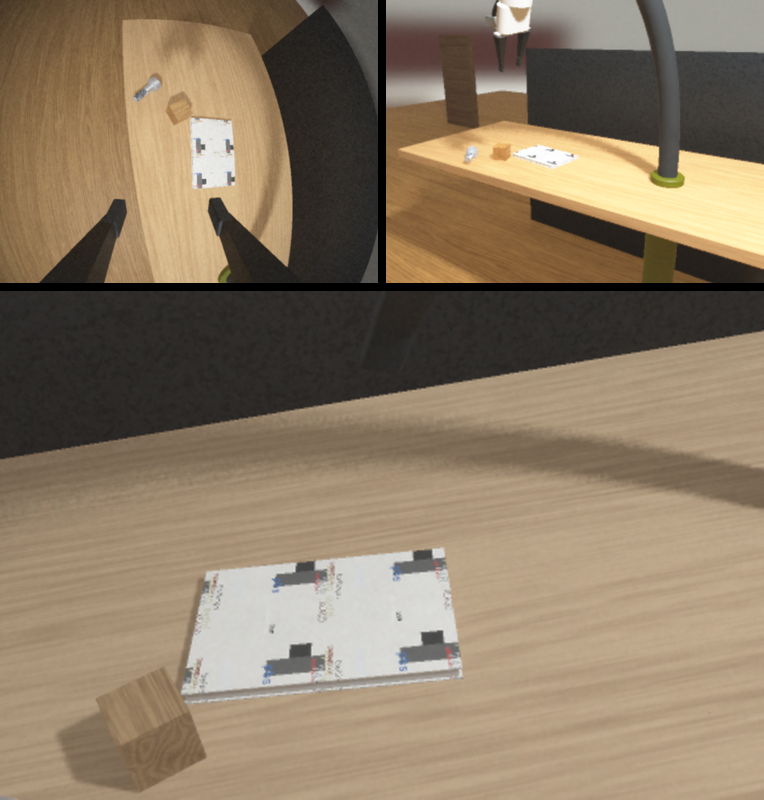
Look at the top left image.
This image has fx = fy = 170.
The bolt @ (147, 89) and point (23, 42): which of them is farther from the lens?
Point (23, 42) is deeper.
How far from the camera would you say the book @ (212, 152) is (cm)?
I'd estimate 42.5 cm.
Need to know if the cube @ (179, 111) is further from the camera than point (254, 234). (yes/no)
no
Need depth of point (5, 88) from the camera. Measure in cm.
It's 68.2 cm away.
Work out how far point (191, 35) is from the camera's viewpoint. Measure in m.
Point (191, 35) sits about 0.491 m away.
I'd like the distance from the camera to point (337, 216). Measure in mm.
Roughly 448 mm from the viewpoint.
